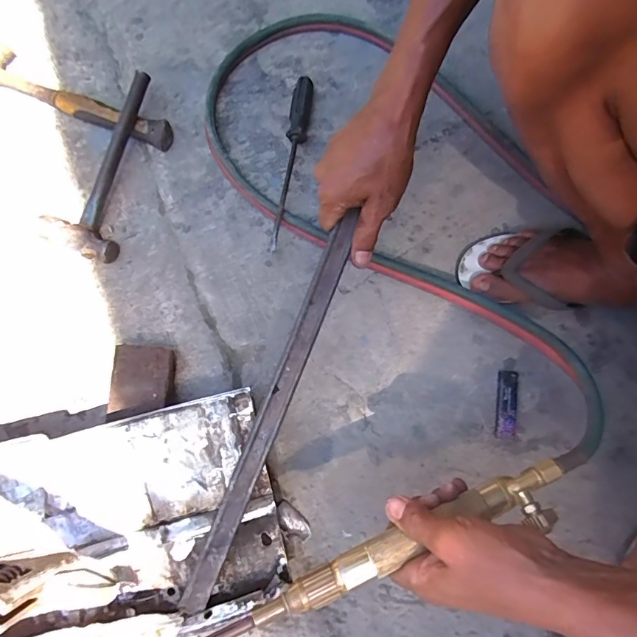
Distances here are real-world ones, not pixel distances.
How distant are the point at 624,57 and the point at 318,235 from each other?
0.369 m

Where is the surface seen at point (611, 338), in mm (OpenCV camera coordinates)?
(373, 26, 550)

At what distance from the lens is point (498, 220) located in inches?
23.16

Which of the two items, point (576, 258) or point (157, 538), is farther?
point (576, 258)

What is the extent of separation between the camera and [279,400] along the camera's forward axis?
1.372 feet

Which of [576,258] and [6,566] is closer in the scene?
[6,566]

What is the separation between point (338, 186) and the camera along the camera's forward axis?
1.254 ft

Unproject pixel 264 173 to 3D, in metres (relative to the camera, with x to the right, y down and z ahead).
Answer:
(-0.076, -0.204, 0.608)

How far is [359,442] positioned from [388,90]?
370 mm

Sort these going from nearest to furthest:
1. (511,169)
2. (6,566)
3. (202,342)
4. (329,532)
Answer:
(6,566) < (329,532) < (202,342) < (511,169)

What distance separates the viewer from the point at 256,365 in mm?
533

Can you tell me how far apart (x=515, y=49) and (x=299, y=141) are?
397 millimetres

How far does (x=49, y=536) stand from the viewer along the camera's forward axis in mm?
425

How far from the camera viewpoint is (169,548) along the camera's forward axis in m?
0.437

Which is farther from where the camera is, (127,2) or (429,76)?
(127,2)

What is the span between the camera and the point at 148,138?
1.978ft

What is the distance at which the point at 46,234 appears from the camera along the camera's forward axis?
0.555 metres

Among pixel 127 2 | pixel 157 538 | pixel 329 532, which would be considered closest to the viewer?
pixel 157 538

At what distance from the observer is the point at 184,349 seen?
0.541m

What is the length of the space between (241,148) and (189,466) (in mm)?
433

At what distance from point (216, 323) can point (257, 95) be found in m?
0.356

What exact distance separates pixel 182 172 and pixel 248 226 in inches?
4.83

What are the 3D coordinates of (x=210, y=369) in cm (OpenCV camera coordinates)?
(-13.3, 6.3, 53.4)
